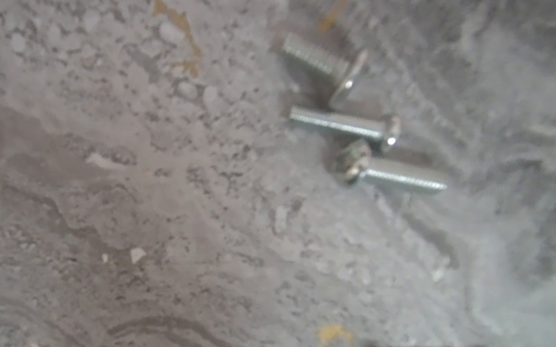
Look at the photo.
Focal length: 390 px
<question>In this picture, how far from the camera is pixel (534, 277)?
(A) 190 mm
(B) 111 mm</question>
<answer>B</answer>
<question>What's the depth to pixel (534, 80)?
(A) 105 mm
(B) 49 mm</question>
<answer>A</answer>
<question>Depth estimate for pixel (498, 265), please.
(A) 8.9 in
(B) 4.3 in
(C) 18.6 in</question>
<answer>B</answer>
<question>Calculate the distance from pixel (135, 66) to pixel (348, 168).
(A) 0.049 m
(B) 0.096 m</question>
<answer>A</answer>
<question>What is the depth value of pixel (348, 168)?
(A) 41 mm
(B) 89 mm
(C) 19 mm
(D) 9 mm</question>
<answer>B</answer>
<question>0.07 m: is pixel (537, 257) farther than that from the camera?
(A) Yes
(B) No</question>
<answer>A</answer>
